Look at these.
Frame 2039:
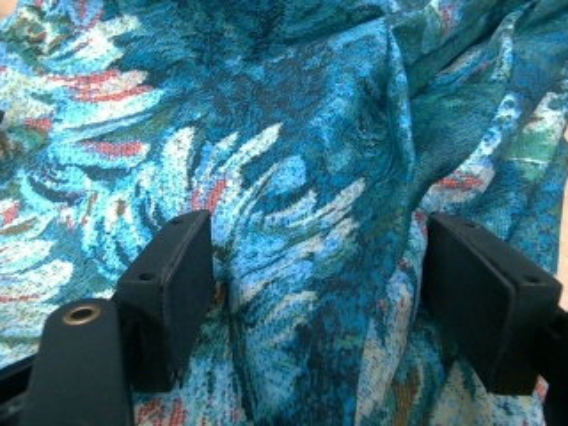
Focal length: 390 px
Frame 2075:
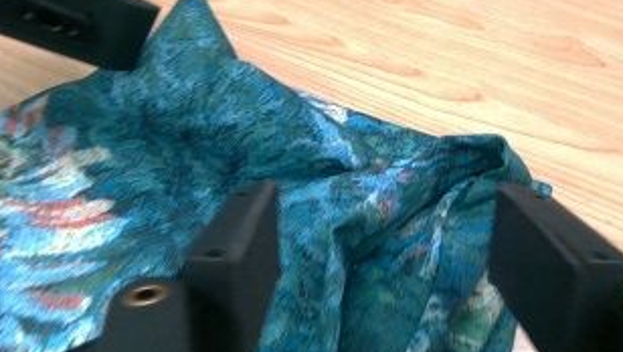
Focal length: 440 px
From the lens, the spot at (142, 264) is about 0.140 meters away.
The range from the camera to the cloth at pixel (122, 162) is 0.176 meters.
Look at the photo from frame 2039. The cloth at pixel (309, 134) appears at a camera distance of 0.099 meters.
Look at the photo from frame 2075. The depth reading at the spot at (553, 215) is 0.080 meters.
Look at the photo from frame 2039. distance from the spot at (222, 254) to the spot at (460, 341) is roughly 0.054 meters
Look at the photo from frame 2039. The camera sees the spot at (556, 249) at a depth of 0.096 meters.
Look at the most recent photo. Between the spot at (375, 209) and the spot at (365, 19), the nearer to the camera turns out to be the spot at (375, 209).
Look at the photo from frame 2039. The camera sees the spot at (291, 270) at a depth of 0.085 meters.
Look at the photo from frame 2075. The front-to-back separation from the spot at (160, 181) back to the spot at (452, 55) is 0.061 meters.
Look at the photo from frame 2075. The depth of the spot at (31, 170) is 0.175 meters.
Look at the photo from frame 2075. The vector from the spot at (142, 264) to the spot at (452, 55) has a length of 0.182 meters.
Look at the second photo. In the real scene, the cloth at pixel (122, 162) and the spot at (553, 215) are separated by 0.153 meters, point to point.
